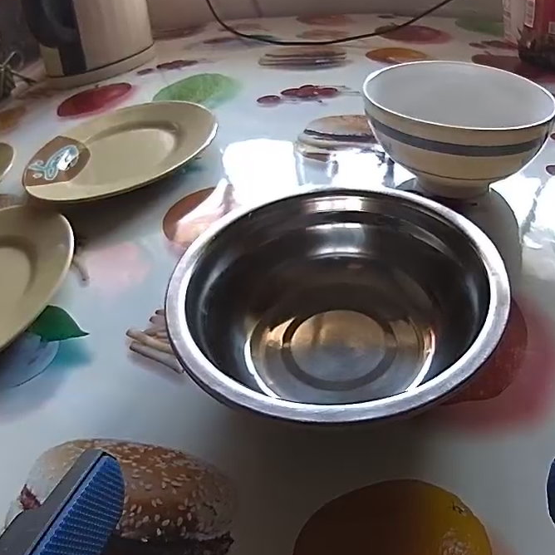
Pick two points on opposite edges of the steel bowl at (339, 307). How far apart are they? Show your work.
Real size ≈ 12.5 cm
Edge pixels: (165, 306), (508, 306)
Size in pixels = 508 − 165 = 343 px
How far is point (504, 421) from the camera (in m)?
0.184
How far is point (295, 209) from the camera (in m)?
0.228
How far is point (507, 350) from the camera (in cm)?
20.9
